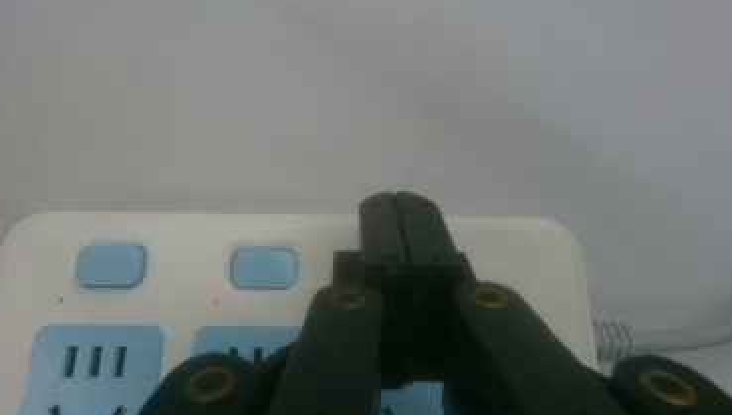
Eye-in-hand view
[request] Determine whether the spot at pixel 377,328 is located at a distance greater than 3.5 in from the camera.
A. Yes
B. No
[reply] B
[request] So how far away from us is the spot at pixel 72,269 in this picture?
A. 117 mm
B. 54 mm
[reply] A
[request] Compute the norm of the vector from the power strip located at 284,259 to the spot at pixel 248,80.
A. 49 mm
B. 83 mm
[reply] B
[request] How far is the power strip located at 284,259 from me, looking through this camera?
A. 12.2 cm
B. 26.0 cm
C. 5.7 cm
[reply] A
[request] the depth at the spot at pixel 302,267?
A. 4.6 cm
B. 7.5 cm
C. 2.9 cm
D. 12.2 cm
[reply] D
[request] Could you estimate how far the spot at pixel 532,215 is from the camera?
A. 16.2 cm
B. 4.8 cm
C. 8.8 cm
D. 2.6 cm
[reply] A
